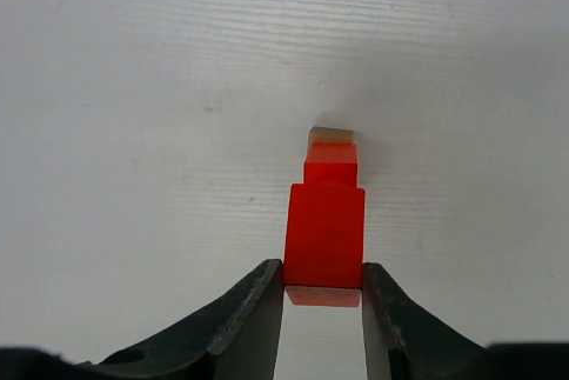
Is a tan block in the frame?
Yep.
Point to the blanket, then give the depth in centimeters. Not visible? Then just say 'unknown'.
unknown
